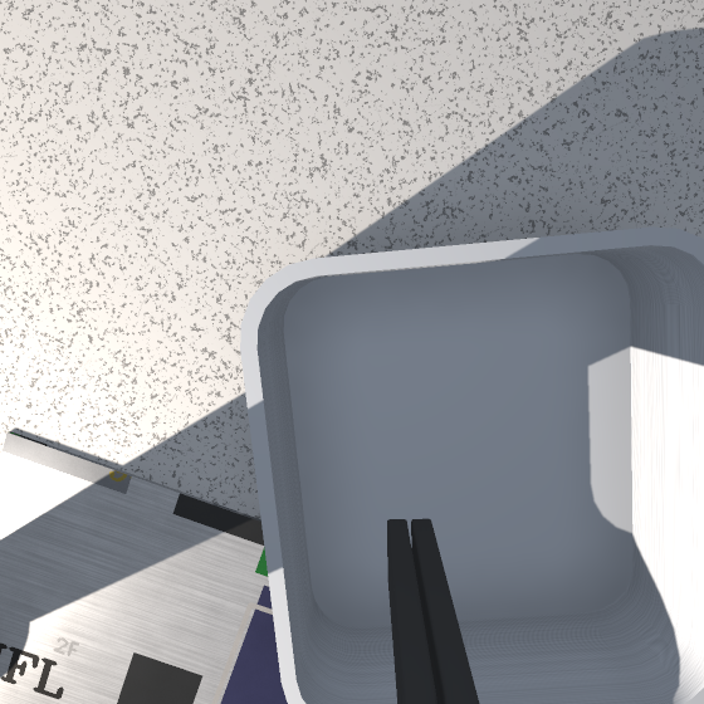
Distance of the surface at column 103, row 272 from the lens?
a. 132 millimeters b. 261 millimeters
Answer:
b
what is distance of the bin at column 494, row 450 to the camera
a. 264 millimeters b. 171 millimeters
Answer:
a
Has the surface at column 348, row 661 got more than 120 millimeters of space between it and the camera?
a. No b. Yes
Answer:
b
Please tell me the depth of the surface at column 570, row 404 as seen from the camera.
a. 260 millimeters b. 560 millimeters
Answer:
a
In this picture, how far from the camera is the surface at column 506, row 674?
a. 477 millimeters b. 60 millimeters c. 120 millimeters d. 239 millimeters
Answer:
d
